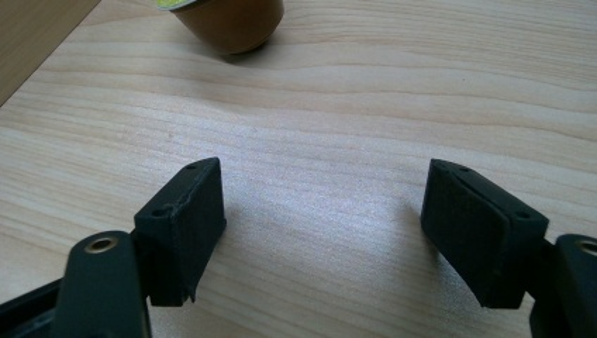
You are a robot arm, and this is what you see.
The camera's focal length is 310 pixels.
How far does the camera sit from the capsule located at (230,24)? approx. 120 millimeters
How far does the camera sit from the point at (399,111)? approx. 127 millimeters
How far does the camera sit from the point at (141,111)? approx. 127 millimeters
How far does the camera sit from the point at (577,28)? approx. 151 millimeters
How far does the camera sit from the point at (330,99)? approx. 130 millimeters
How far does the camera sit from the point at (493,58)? approx. 141 millimeters
